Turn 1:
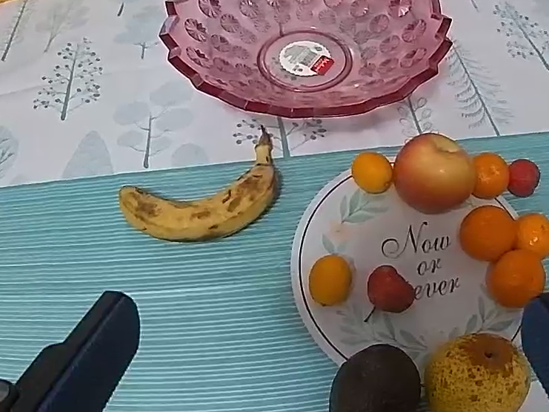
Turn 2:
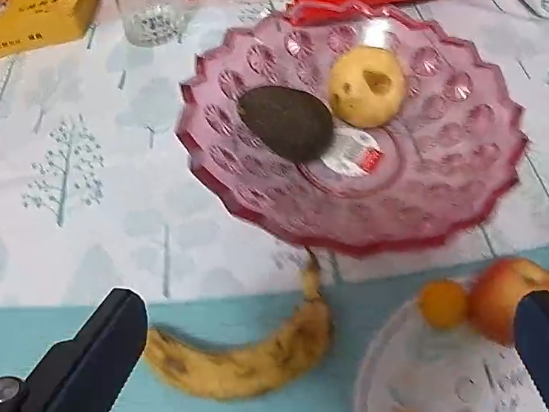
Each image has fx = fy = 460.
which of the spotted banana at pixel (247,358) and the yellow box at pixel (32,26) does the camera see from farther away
The yellow box.
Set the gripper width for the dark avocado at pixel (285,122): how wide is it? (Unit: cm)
5.3 cm.
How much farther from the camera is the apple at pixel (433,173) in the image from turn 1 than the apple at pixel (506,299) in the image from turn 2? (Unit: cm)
6.8 cm.
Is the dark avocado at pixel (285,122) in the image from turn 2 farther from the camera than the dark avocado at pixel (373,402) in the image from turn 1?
Yes.
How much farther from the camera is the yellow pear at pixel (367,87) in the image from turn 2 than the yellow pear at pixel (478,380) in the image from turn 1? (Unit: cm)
13.1 cm.
